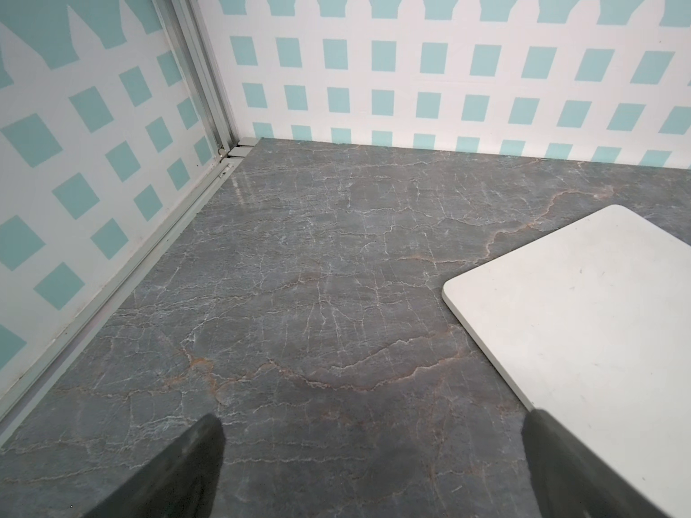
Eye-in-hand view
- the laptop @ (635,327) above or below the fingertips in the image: above
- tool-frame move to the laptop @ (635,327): 185 millimeters right, then 46 millimeters down, then 106 millimeters forward
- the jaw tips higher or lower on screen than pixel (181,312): lower
